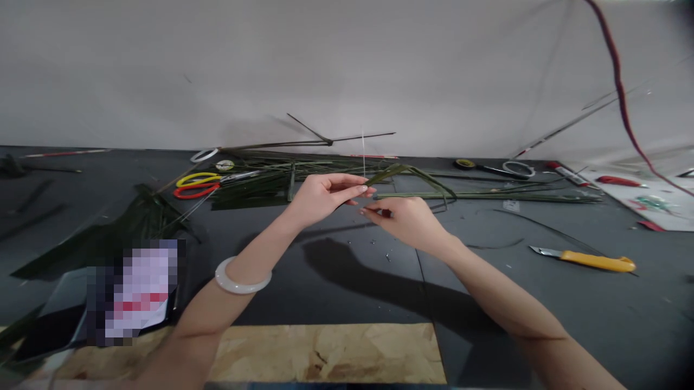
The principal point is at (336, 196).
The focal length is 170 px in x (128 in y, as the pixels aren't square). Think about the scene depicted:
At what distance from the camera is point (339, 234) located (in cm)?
36.7

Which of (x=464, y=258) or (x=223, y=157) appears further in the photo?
(x=223, y=157)

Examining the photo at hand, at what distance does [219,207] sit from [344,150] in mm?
413

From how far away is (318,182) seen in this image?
0.208 metres

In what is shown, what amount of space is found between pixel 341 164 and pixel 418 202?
34.8 cm

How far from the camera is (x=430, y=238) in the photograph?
0.197 m

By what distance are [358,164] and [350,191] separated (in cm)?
32.5

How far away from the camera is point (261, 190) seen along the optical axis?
432mm

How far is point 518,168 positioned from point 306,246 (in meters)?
0.747

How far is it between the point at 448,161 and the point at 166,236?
2.656ft

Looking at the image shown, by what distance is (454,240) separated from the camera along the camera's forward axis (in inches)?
8.07

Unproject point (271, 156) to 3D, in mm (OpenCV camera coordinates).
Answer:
(-206, -168, 542)

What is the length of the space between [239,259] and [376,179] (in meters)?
0.210

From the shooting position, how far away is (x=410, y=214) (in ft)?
0.658

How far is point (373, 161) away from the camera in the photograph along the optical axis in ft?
1.814

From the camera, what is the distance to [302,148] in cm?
54.1

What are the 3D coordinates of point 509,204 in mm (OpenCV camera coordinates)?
(458, 26, 455)

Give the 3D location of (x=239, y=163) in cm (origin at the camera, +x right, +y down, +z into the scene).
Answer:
(-29.2, -13.4, 51.7)

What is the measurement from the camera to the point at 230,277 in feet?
0.663
